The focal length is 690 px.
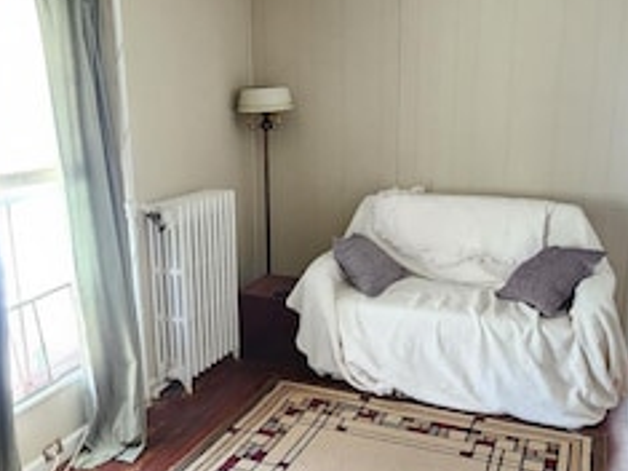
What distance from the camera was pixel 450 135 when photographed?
151 inches

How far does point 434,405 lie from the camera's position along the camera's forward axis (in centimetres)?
317

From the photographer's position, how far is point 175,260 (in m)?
3.06

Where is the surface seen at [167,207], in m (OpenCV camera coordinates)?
(-0.67, -0.12, 3.02)

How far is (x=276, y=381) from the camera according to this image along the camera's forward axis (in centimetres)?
345

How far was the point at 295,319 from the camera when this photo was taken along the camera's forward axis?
3586 millimetres

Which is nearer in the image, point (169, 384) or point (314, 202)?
point (169, 384)

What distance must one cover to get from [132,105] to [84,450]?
1461 mm

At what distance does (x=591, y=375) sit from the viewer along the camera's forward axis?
116 inches

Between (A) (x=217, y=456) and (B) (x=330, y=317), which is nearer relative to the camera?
(A) (x=217, y=456)

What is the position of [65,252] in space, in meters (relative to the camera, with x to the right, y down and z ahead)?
(-0.98, 0.07, 2.60)

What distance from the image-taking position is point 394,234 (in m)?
3.70

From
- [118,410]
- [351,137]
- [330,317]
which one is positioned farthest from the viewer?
[351,137]

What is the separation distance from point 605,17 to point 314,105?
1.47 m

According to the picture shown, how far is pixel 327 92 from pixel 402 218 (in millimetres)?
857

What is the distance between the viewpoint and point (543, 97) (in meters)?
3.67

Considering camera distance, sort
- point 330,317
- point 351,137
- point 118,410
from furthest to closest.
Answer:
point 351,137
point 330,317
point 118,410

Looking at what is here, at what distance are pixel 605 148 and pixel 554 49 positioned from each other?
542 mm

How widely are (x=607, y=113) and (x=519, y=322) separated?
1.25 metres

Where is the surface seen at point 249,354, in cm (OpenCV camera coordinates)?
(-37, 65, 374)

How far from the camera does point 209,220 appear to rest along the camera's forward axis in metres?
3.27

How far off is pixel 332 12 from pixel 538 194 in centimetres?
145

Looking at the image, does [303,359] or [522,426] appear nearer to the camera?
[522,426]
